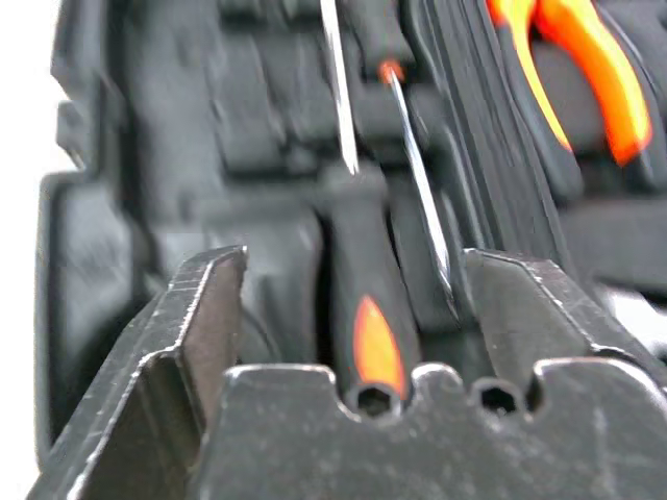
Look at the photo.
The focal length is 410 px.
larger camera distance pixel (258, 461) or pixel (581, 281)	pixel (581, 281)
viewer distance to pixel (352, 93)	15.4 centimeters
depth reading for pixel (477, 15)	16.1 centimeters
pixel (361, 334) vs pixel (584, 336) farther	pixel (361, 334)
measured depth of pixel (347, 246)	13.1 centimeters
